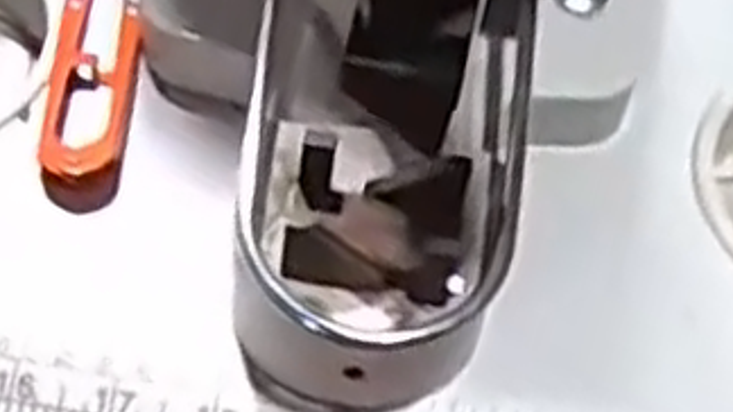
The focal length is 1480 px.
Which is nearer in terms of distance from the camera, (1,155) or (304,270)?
(304,270)

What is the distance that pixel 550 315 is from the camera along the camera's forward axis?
1.270ft

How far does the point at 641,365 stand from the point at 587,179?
59 millimetres

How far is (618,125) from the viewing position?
435 millimetres

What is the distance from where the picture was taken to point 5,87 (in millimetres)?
458

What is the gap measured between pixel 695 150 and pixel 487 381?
0.351ft

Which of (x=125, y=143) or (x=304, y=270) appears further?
(x=125, y=143)

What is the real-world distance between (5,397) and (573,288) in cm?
14.9

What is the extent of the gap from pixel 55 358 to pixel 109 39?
0.356ft

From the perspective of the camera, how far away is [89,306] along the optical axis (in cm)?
37.5

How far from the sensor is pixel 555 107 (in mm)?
427

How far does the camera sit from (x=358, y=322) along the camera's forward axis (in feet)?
1.134

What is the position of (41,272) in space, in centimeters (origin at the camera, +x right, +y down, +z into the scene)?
(-8.4, 1.7, 38.0)

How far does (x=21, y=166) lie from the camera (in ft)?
1.311

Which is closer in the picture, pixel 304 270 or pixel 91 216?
pixel 304 270

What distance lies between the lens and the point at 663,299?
1.317 feet

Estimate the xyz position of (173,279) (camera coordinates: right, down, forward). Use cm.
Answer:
(-5.0, 1.9, 38.3)

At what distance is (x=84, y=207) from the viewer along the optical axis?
15.67 inches

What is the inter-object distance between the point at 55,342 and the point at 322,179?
0.260ft

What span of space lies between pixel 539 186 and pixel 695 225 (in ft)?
0.147

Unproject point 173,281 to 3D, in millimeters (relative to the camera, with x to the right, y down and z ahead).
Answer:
(-50, 20, 382)
